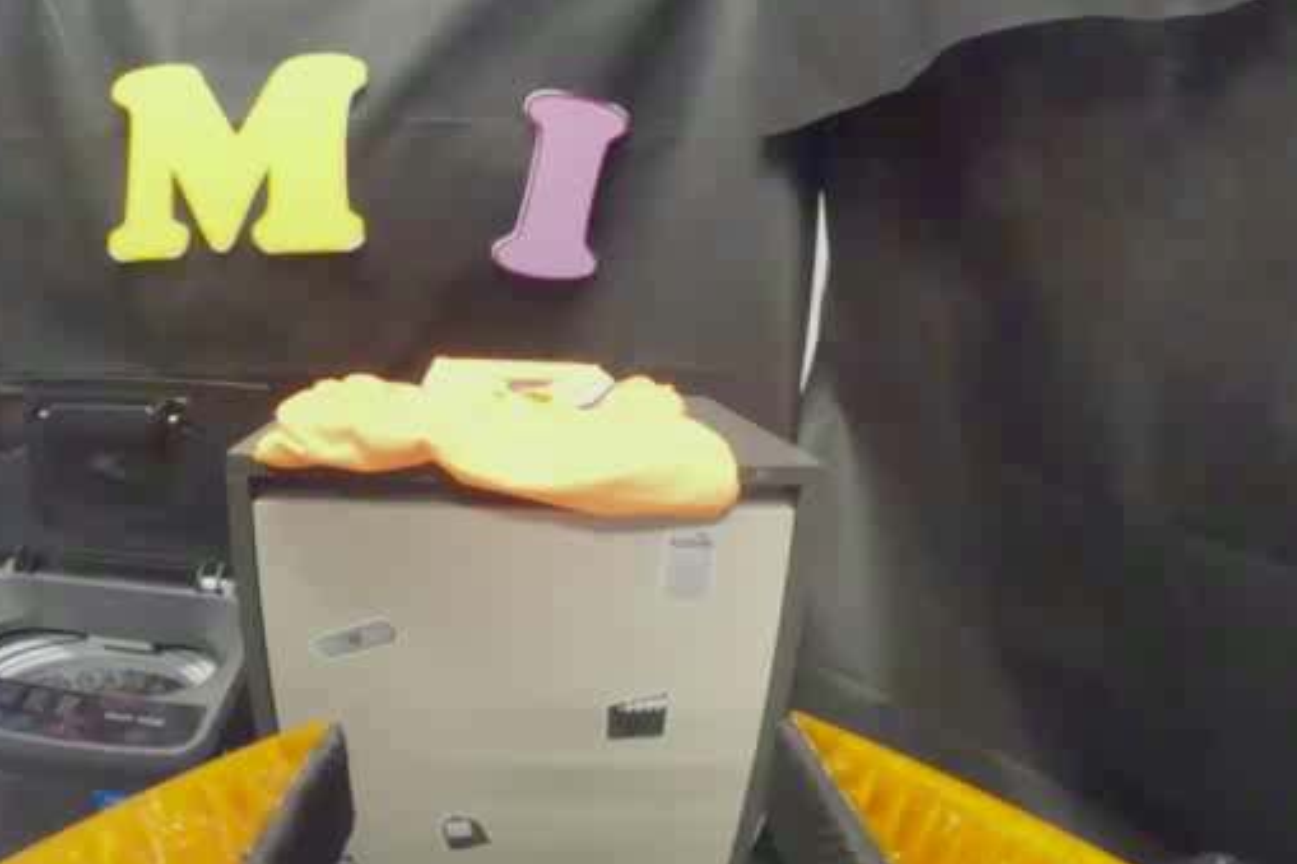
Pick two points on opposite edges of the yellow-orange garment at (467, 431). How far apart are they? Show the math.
True size ≈ 28.5 cm
Edge pixels: (279, 413), (733, 458)
Apparent size = sqrt((733 - 279)^2 + (458 - 413)^2) = 456 px
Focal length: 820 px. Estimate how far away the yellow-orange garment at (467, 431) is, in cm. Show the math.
Depth = focal length * true size / apparent size = 820 * 28.5 / 456 = 51.2 cm
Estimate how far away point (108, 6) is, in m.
0.901
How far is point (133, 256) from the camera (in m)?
0.996
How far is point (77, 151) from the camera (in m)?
0.945
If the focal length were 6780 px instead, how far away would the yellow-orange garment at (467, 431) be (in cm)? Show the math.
Depth = focal length * true size / apparent size = 6780 * 28.5 / 456 = 423.8 cm
